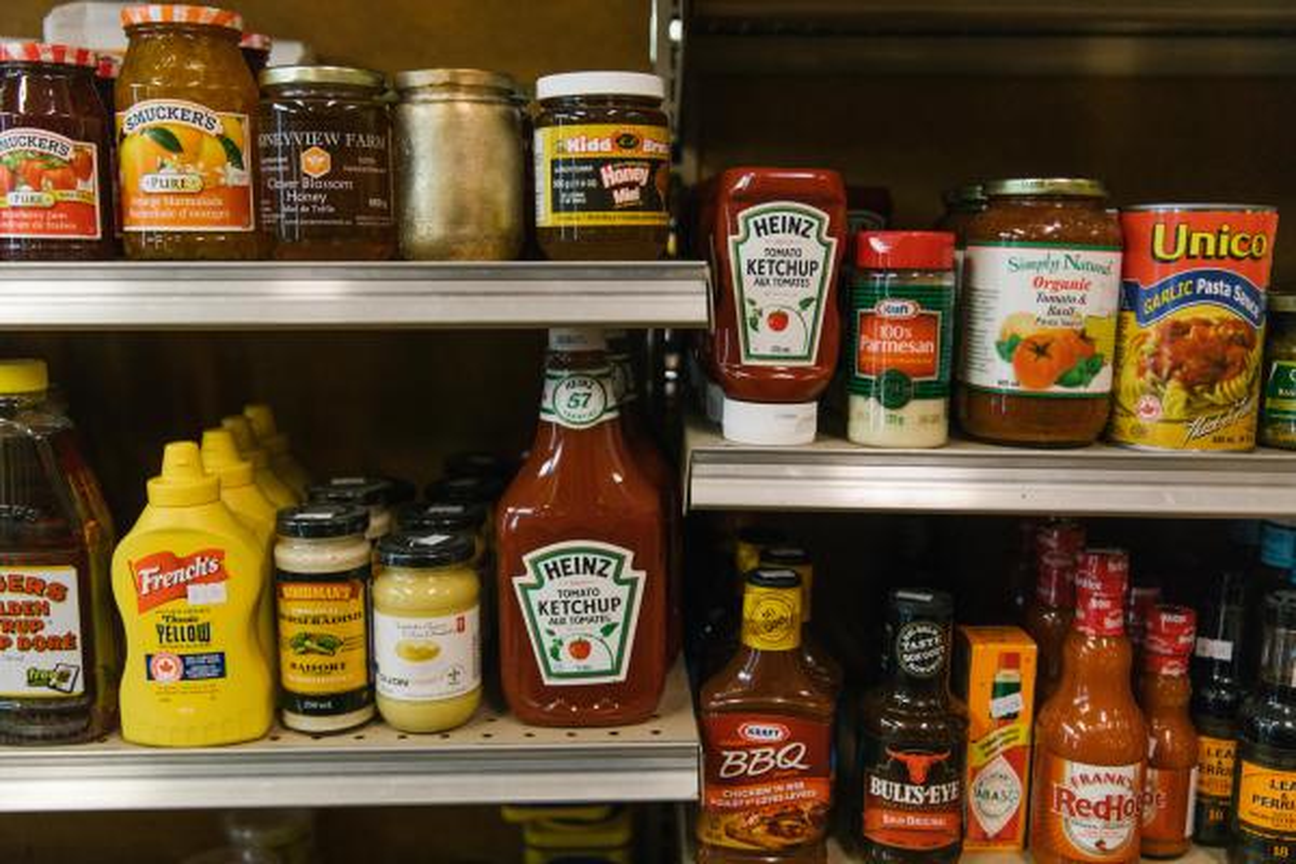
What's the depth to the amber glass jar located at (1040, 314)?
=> approximately 101.2 cm
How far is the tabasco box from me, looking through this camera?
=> approximately 109.2 cm
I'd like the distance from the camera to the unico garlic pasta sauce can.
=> approximately 101.5 cm
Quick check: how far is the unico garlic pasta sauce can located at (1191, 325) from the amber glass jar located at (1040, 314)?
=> approximately 9.0 cm
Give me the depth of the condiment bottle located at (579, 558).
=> approximately 104.4 cm
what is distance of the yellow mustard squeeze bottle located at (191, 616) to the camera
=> approximately 102.8 cm
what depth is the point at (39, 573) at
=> approximately 103.5 cm
